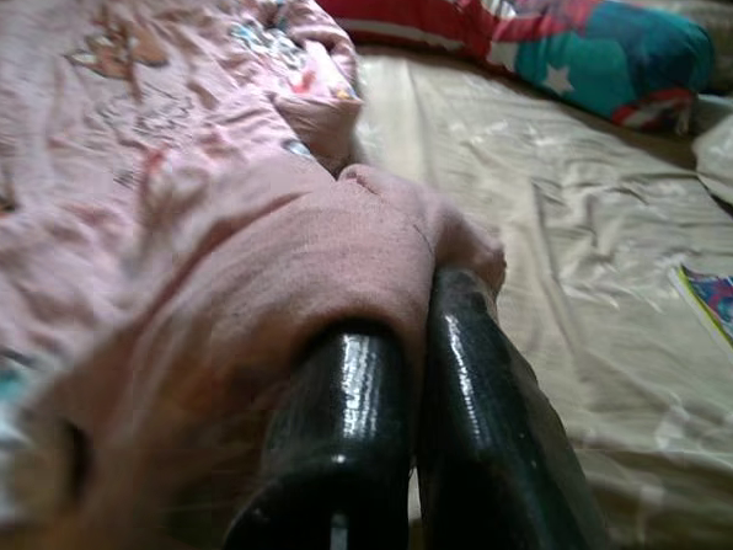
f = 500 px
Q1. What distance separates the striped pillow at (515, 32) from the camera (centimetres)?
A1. Around 97.7 cm

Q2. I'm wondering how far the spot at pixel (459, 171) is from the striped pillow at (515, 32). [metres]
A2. Around 0.435 m

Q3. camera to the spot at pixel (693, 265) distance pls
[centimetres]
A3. Around 64.1 cm

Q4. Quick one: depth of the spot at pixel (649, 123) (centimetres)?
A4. Around 90.3 cm

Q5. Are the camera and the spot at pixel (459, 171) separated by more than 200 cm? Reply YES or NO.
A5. NO

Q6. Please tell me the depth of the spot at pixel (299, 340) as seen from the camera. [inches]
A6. Around 2.5 in

